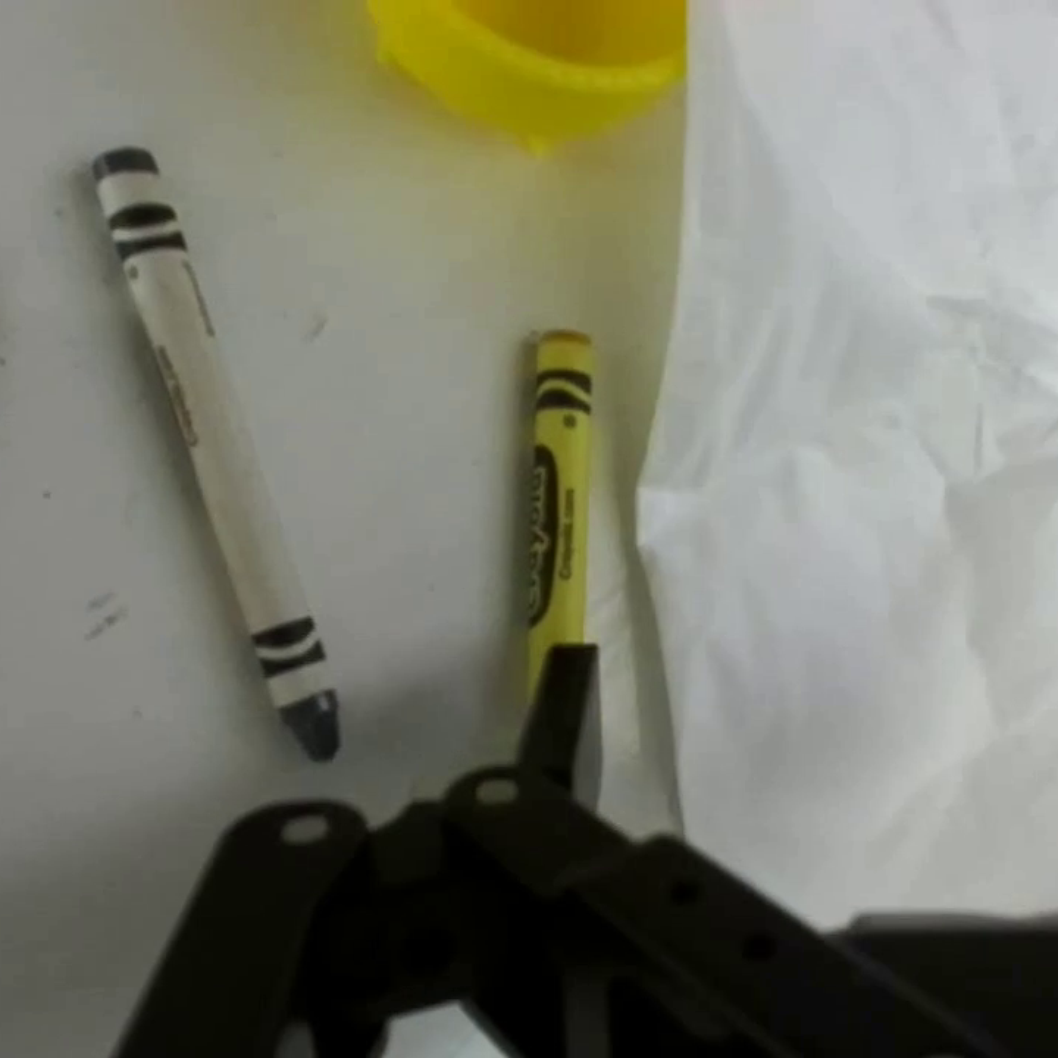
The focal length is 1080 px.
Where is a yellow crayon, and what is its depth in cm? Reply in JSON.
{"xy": [562, 350], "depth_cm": 17.4}
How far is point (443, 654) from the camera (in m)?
0.165
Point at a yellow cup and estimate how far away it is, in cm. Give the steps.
Location: (542, 68)
Endpoints: (409, 74), (681, 74)
Size in pixels = 681 - 409 = 272 px
Physical size ≈ 4.0 cm
Distance = focal length * physical size / size in pixels = 1080 * 4.0 / 272 = 15.9 cm
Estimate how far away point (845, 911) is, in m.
0.187
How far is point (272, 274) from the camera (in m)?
0.164
